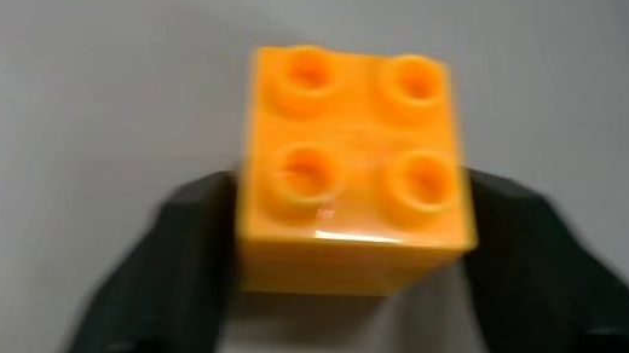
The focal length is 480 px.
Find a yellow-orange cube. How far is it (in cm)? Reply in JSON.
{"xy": [353, 202], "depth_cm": 7.5}
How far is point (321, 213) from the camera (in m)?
0.074
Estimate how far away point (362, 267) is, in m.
0.085
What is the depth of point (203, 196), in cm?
8.5
